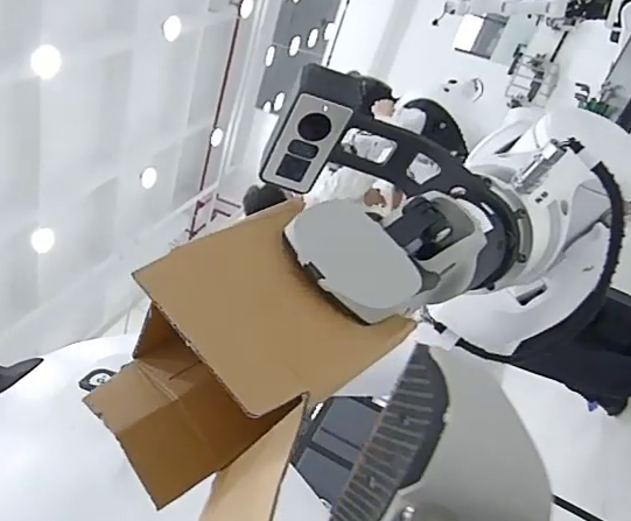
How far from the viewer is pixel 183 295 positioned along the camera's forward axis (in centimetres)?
21.0

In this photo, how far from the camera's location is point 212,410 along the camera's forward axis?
25.8cm

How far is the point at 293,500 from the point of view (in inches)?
17.36

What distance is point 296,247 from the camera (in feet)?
0.827

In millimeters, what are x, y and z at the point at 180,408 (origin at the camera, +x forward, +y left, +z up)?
(253, 62, -69)

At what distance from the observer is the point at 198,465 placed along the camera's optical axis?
0.243 metres

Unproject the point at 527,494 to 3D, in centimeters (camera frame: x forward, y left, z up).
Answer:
(9.2, -3.1, -3.5)

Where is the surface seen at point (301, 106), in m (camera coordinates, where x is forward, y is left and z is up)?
(0.338, 0.011, 0.083)

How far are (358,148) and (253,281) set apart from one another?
7.24 inches

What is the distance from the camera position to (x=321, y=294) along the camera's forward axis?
0.248 m

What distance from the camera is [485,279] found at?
354 millimetres

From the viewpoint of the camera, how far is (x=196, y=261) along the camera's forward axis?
0.740 ft

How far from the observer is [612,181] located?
340 millimetres
